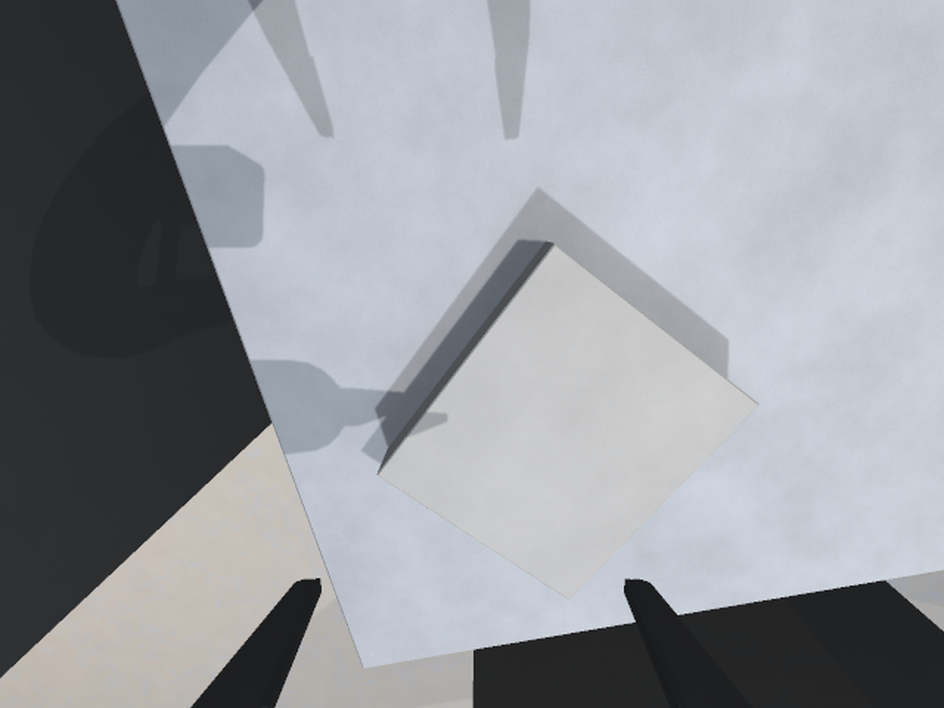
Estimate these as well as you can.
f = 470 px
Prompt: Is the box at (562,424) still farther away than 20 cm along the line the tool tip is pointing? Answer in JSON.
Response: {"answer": false}

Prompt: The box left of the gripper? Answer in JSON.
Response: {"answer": false}

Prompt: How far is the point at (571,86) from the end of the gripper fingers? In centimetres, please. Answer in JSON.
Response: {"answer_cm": 21.8}

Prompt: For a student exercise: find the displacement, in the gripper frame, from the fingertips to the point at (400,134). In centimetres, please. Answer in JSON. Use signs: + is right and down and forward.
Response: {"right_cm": -3.6, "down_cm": -12.9, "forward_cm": 15.3}

